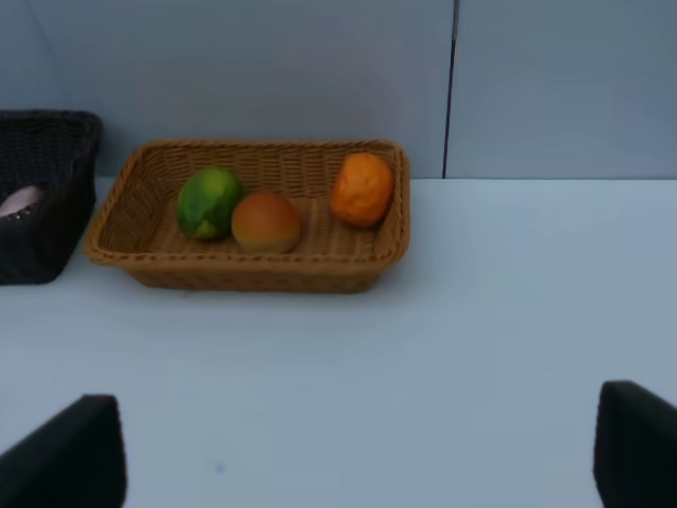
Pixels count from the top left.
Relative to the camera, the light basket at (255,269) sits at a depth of 55.0 cm.
